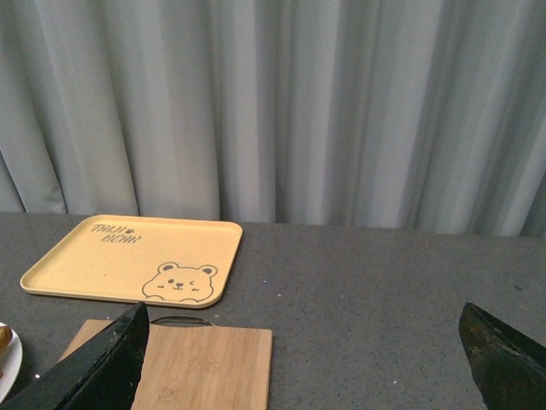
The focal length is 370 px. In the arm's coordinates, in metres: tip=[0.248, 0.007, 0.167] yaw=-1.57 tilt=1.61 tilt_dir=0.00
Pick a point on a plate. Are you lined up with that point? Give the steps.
Plate: pixel (10, 361)
Where the gripper would land if lowered vertically: below the picture
Offset right in the picture ≈ -0.299 m
Offset up in the picture ≈ 0.214 m
Picture right, in the arm's axes = (cos(yaw), sin(yaw)) = (cos(-1.57), sin(-1.57)) = (0.001, -1.000)
Picture up, in the arm's axes = (-sin(yaw), cos(yaw)) = (1.000, 0.001)
Move = offset right · picture right + offset up · picture up = -0.299 · (0.001, -1.000) + 0.214 · (1.000, 0.001) = (0.214, 0.299) m
Goal = tip + move = (0.248, 0.007) + (0.214, 0.299) = (0.462, 0.306) m
Length of the move = √(0.214² + 0.299²) = 0.368 m
Lined up (within 0.02 m)? 0.368 ≥ 0.02, so no
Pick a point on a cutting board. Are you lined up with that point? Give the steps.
Cutting board: pixel (202, 392)
Where the gripper would land if lowered vertically: below the picture
Offset right in the picture ≈ -0.081 m
Offset up in the picture ≈ 0.178 m
Picture right, in the arm's axes = (cos(yaw), sin(yaw)) = (cos(-1.57), sin(-1.57)) = (0.001, -1.000)
Picture up, in the arm's axes = (-sin(yaw), cos(yaw)) = (1.000, 0.001)
Move = offset right · picture right + offset up · picture up = -0.081 · (0.001, -1.000) + 0.178 · (1.000, 0.001) = (0.178, 0.081) m
Goal = tip + move = (0.248, 0.007) + (0.178, 0.081) = (0.426, 0.088) m
Length of the move = √(0.178² + 0.081²) = 0.196 m
Lined up (within 0.02 m)? 0.196 ≥ 0.02, so no
